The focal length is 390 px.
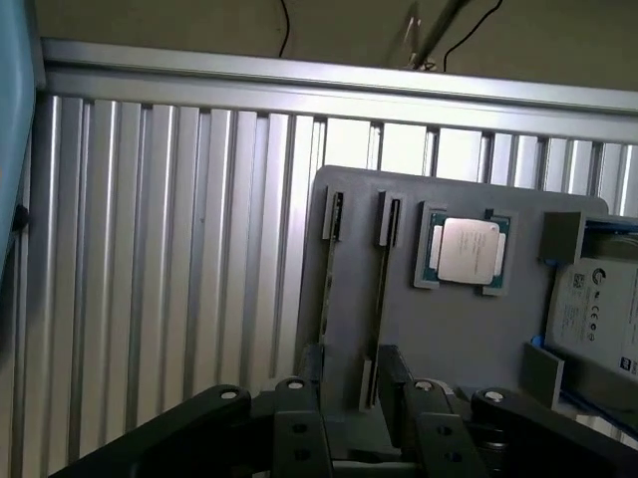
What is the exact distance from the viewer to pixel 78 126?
10.61 inches

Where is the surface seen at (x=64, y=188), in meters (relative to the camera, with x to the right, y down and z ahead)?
(-0.178, -0.038, 0.272)

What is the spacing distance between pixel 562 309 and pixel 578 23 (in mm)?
1243

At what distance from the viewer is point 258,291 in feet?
0.915

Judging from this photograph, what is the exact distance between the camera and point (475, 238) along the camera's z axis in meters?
0.258

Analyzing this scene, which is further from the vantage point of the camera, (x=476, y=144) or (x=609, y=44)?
(x=609, y=44)

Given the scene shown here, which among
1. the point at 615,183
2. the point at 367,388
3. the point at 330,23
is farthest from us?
the point at 330,23

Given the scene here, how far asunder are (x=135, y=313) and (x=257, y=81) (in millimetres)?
186

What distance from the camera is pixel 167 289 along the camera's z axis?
0.278 metres

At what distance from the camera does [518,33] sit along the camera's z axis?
3.651 ft

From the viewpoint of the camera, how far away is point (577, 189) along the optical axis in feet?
0.916

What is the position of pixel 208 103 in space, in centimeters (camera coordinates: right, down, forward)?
(-7.6, -9.7, 27.0)

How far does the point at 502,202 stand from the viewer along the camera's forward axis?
27.1cm

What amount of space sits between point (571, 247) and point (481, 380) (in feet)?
0.361

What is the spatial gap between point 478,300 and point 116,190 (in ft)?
0.869

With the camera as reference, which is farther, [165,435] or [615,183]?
[615,183]

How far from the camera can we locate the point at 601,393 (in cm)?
21.8

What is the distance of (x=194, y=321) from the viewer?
28.0 centimetres

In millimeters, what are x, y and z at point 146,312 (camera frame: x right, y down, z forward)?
(-122, 49, 277)

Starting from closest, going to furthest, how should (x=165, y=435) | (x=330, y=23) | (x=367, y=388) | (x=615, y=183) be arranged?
(x=165, y=435) → (x=367, y=388) → (x=615, y=183) → (x=330, y=23)

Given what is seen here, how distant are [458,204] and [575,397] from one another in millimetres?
140

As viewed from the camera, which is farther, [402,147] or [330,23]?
[330,23]

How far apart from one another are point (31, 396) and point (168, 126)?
21.6 centimetres
